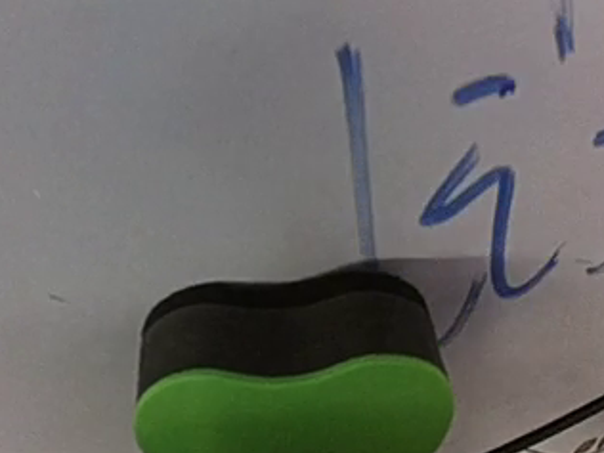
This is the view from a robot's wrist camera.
Quick one: depth of the surface at column 536, row 224? Measure in centimeters.
=> 9.1 cm
So how far away from us is the surface at column 513, row 90 in this picture? Measure in centimeters.
=> 7.5 cm
In the actual world, the surface at column 8, row 402 is how far from the surface at column 513, row 90? Measure in centimeters.
=> 8.6 cm
From this vantage point, how far off is the surface at column 8, row 402? Measure in centimeters.
=> 9.3 cm
The surface at column 583, row 134: less than 4.5 cm from camera? (yes/no)
=> no
Distance from camera to the surface at column 203, row 56: does it exceed 3 cm? (yes/no)
=> yes
